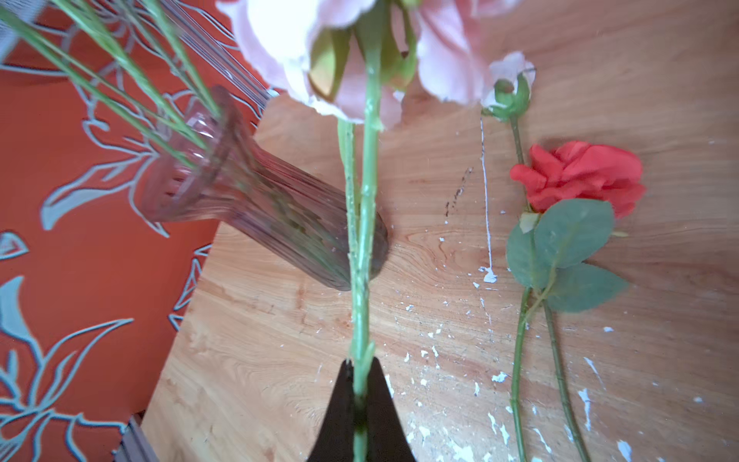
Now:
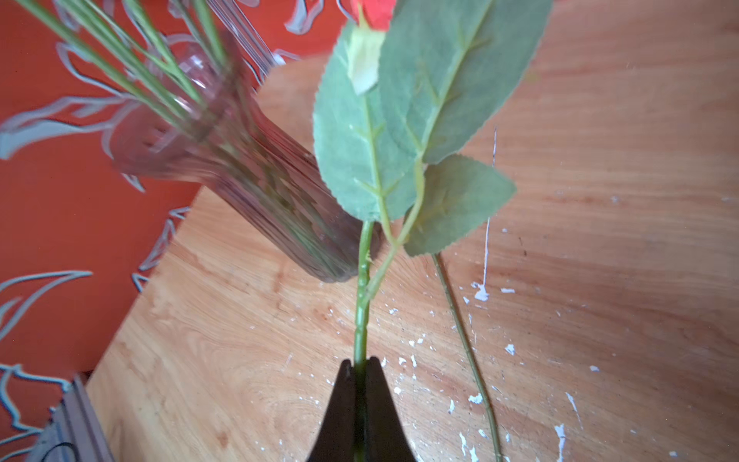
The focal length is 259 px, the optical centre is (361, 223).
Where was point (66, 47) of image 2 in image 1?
[88, 122]
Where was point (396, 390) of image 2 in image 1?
[422, 382]
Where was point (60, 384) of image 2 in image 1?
[118, 427]
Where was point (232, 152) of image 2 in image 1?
[240, 187]
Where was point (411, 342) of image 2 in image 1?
[430, 334]
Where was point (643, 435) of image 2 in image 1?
[665, 386]
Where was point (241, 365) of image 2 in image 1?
[277, 382]
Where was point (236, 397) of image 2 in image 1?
[277, 413]
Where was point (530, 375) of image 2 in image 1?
[547, 346]
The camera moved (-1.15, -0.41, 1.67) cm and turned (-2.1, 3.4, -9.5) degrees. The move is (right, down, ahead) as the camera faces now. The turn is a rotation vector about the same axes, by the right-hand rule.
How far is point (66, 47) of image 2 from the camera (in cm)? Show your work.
Same point in image 1: (88, 122)
Lens distortion: small, but non-square pixels can throw off triangulation
Estimated depth ≈ 40.9 cm
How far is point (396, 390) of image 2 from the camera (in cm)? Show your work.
Same point in image 1: (422, 382)
Lens distortion: small, but non-square pixels can throw off triangulation
Estimated depth ≈ 22.9 cm
